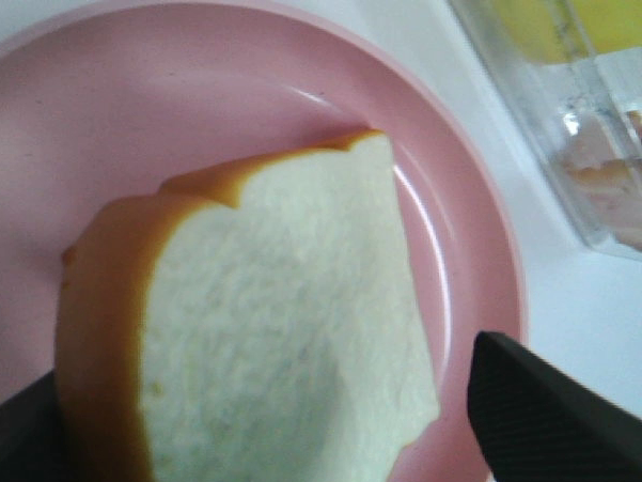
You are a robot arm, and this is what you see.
The pink plate at (111, 98) is positioned to the gripper's left.
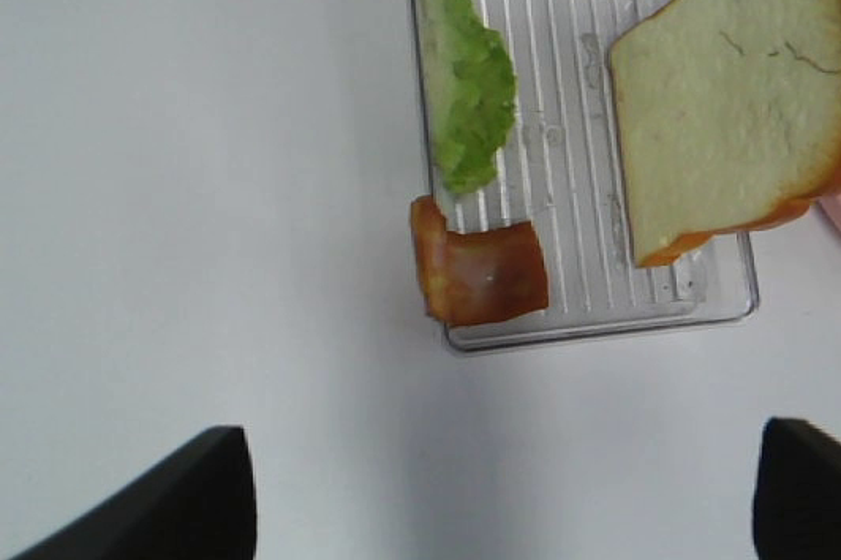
The tray at (560, 15) is positioned to the gripper's right.
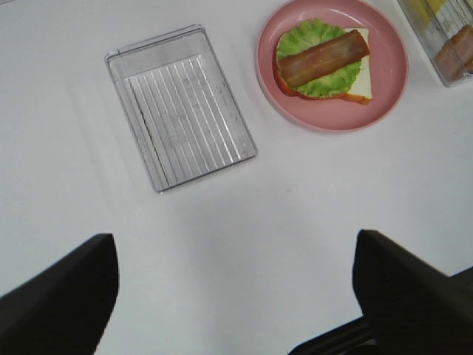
The sandwich at (321, 59) is positioned to the gripper's right.
